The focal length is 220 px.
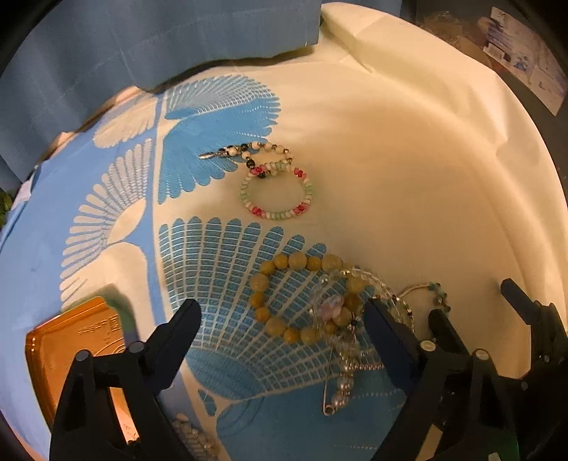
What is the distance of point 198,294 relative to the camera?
146 millimetres

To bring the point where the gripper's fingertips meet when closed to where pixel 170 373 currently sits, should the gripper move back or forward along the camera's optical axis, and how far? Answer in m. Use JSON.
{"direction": "back", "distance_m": 0.062}

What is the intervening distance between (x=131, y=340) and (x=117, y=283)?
57 millimetres

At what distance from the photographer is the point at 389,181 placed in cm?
17.8

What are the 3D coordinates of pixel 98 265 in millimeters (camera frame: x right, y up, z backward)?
(-181, -25, -158)

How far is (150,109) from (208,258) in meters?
0.293

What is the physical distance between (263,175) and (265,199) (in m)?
0.023

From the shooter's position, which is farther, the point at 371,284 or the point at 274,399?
the point at 371,284

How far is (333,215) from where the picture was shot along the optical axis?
166 millimetres

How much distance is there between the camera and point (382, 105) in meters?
0.231

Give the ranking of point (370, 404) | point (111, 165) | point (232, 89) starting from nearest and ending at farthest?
point (370, 404) < point (111, 165) < point (232, 89)

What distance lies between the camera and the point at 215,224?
167 millimetres

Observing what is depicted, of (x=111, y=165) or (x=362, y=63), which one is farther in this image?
(x=362, y=63)

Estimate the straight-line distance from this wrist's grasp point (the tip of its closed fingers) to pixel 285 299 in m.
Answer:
0.013

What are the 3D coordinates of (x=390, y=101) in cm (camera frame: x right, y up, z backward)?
(15.3, 19.8, -23.6)

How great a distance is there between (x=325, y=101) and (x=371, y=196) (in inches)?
5.90

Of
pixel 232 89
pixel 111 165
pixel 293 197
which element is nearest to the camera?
pixel 293 197

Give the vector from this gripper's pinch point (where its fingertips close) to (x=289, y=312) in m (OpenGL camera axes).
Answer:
(0.005, -0.013, -0.009)

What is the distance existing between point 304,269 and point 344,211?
2.23 inches

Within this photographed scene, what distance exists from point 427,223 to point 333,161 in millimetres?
103

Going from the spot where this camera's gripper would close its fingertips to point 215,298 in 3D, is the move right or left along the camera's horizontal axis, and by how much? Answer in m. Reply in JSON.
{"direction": "left", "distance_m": 0.047}

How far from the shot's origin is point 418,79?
0.217m

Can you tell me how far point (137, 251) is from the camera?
16.1 centimetres

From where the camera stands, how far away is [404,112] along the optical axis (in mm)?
225

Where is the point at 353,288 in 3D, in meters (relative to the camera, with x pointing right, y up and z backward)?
(0.048, -0.032, -0.141)

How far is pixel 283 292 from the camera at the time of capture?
0.475 ft

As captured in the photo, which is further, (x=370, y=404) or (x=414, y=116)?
(x=414, y=116)
